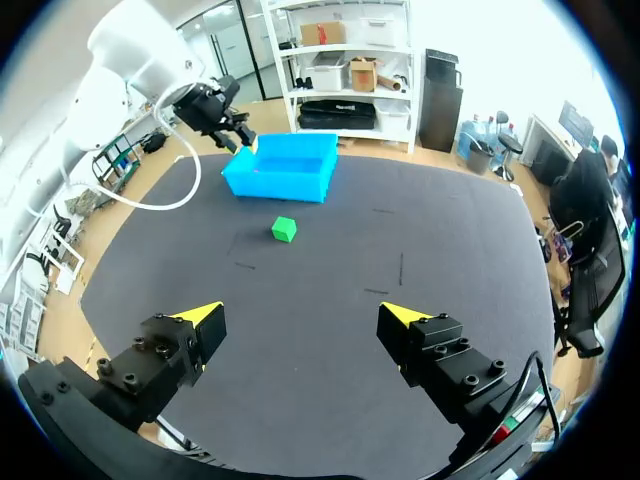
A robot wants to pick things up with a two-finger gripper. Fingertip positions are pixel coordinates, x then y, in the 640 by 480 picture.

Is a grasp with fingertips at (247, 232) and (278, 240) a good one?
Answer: No

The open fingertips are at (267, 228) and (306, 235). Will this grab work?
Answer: Yes

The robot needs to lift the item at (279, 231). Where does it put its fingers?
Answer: [[276, 247], [294, 217]]

